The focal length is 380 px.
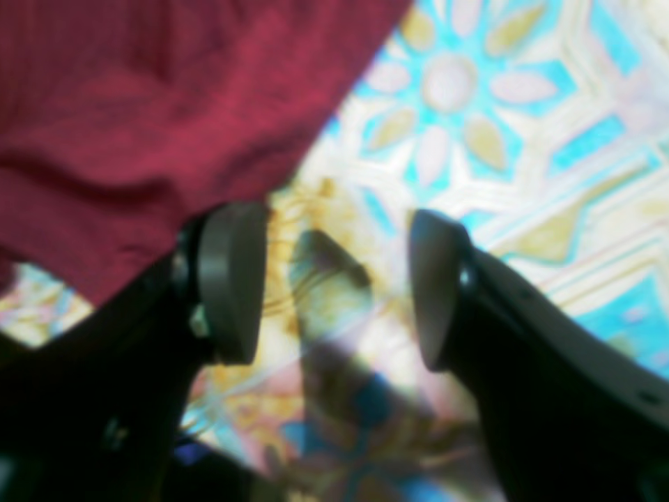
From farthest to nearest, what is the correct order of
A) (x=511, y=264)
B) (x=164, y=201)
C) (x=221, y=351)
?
(x=164, y=201), (x=511, y=264), (x=221, y=351)

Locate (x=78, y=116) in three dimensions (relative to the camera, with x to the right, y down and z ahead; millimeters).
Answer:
(-119, -63, 175)

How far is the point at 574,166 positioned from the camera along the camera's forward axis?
0.106 metres

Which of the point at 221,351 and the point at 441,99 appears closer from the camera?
the point at 221,351

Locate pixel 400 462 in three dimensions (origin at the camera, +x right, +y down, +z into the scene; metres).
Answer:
(0.022, 0.071, 0.128)

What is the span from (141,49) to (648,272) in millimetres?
201

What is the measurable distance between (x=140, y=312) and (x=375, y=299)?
0.077 meters

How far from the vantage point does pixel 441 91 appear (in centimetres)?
11.8

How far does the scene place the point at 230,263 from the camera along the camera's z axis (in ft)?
0.266

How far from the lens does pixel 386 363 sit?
0.128 meters

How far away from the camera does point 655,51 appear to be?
9.8 centimetres

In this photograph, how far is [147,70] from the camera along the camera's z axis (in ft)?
0.538

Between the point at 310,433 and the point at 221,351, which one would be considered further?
the point at 310,433

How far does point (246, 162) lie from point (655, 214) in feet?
0.418

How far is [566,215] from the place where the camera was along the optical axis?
108 mm

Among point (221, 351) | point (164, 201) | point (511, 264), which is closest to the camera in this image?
point (221, 351)

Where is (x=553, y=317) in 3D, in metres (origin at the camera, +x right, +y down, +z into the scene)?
(0.039, 0.012, 0.069)

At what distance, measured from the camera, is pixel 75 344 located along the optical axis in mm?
63

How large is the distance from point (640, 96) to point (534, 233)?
0.143 ft

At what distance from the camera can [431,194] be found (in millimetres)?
121

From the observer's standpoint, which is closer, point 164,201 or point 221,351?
point 221,351

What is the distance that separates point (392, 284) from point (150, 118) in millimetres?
124

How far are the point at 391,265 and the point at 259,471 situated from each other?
9.8 centimetres
